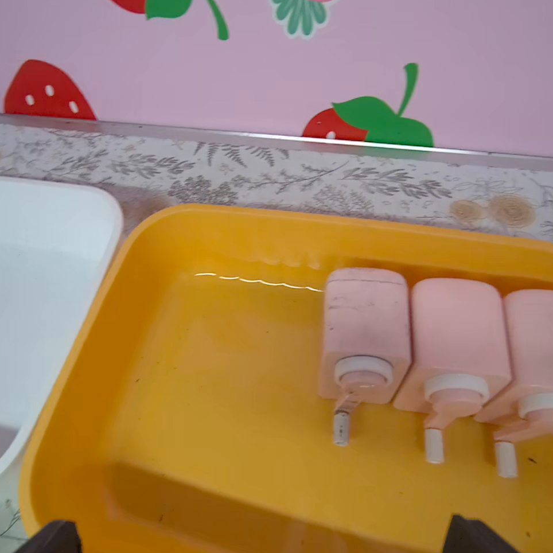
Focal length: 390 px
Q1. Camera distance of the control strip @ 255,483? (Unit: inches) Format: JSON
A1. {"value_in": null}

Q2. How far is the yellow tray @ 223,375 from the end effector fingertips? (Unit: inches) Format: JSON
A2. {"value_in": 9.1}

